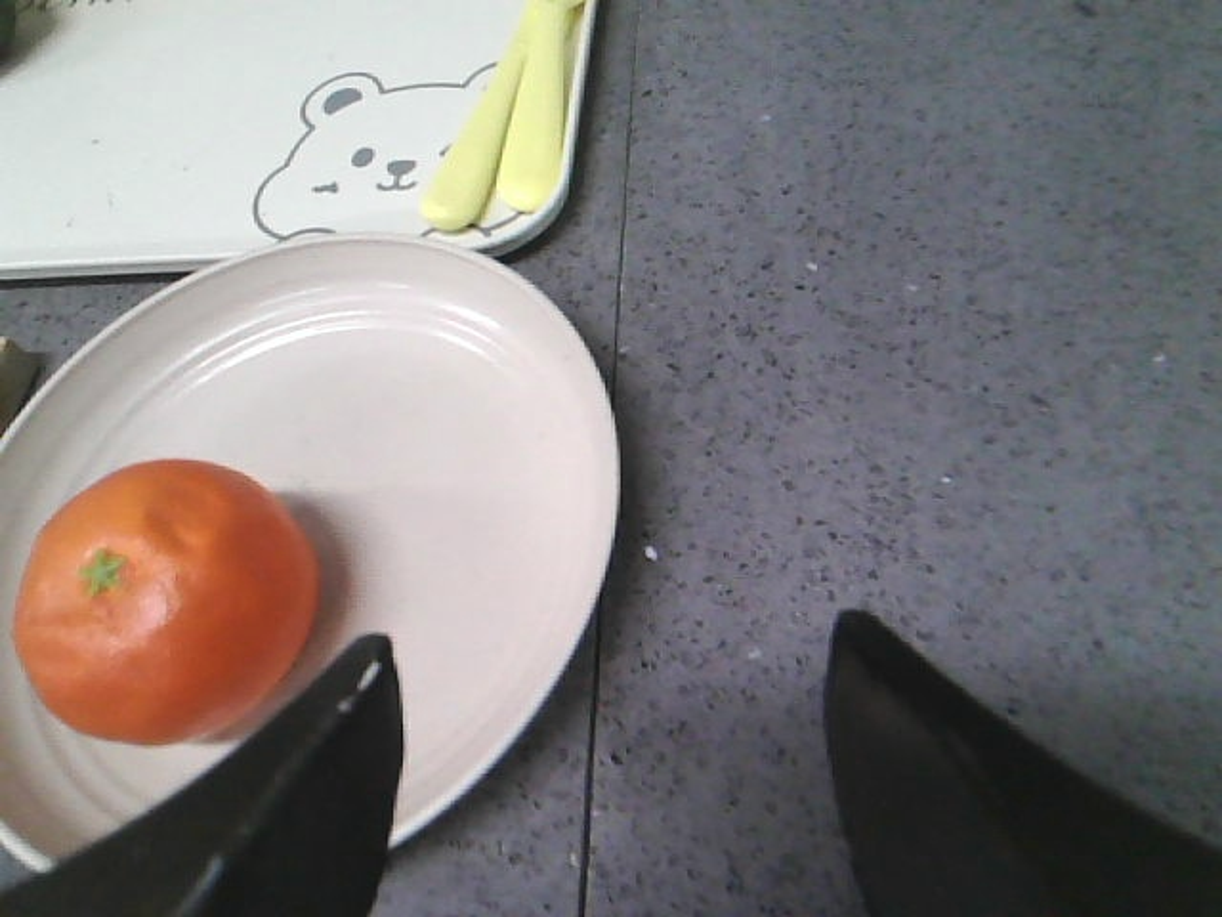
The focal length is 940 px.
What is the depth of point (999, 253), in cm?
29.6
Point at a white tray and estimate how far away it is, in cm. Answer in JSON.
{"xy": [176, 128], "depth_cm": 40.1}
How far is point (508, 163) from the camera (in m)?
0.343
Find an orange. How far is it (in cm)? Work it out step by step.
Pixel: (167, 597)
Edge pixels: (132, 742), (202, 462)
Span in pixels = sqrt((202 - 132)^2 + (742 - 462)^2) = 289 px
Physical span: about 6.9 cm
Depth = focal length * physical span / span in pixels = 940 * 6.9 / 289 = 22.4 cm
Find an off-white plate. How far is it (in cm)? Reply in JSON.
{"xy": [396, 383], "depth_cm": 30.7}
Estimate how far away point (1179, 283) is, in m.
0.279
